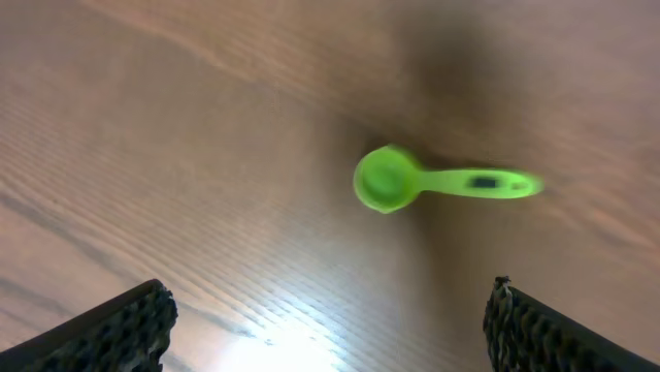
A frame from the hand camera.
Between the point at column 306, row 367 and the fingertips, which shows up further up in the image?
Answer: the fingertips
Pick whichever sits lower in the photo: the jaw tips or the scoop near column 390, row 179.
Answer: the jaw tips
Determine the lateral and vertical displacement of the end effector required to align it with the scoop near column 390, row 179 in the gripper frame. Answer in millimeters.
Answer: 43 to the right, 32 down
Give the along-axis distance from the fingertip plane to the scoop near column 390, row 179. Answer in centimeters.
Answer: 15.3
